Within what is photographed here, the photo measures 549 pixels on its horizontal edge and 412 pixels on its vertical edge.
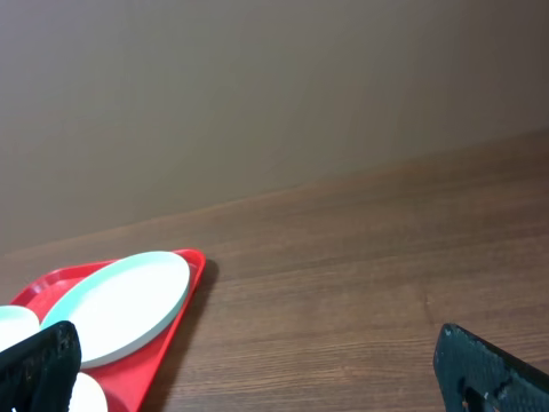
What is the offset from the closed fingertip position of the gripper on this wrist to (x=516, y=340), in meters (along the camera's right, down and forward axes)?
(0.180, 0.063, 0.181)

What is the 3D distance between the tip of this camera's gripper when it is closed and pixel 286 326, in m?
0.267

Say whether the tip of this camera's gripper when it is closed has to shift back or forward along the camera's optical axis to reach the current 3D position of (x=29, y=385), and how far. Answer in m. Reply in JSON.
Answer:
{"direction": "back", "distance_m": 0.022}

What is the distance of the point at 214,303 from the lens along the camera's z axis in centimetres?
40.8

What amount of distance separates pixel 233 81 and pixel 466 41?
1.063 ft

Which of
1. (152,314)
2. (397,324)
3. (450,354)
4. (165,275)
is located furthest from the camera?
(165,275)

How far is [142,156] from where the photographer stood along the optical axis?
24.20 inches

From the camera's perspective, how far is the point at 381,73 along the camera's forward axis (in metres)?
0.534

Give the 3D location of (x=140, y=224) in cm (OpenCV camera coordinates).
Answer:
(-24.4, 3.4, 66.1)

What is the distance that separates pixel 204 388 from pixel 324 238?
8.85 inches

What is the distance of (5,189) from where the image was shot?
2.171 feet

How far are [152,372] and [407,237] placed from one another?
0.296 meters

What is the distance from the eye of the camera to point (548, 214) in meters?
0.389

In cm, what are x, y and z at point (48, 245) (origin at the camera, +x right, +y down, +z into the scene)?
(-44.2, 7.7, 70.3)

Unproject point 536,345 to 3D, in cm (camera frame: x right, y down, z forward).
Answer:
(18.5, 9.8, 26.9)

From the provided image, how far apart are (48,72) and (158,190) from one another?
0.817ft

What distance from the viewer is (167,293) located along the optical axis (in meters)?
0.441

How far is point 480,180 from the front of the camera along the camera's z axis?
1.581 ft

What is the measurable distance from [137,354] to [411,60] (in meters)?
0.506

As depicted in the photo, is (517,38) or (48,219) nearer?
(517,38)

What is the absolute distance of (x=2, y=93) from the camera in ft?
1.895

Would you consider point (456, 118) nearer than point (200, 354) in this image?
No

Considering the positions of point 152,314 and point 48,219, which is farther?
point 48,219

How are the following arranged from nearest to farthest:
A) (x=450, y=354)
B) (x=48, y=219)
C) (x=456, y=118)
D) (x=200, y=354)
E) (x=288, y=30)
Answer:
1. (x=450, y=354)
2. (x=200, y=354)
3. (x=288, y=30)
4. (x=456, y=118)
5. (x=48, y=219)

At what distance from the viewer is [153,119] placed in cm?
58.4

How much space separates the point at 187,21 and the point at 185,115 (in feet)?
0.440

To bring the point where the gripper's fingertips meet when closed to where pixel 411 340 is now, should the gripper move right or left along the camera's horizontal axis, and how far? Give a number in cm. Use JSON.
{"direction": "right", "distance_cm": 11.3}
